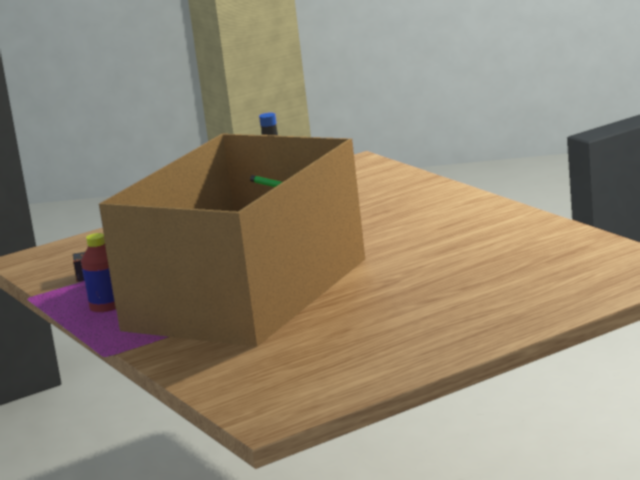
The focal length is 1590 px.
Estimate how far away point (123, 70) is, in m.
5.244
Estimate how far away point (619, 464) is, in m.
3.249
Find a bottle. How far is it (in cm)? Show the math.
Location: (97, 275)
Edge pixels: (90, 234), (103, 311)
Span in the image = √((103 − 90)² + (311 − 234)²) = 78 px
True span ≈ 13.2 cm
Distance = focal length × true span / span in the image = 1590 × 13.2 / 78 = 269.1 cm
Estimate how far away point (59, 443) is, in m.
3.636
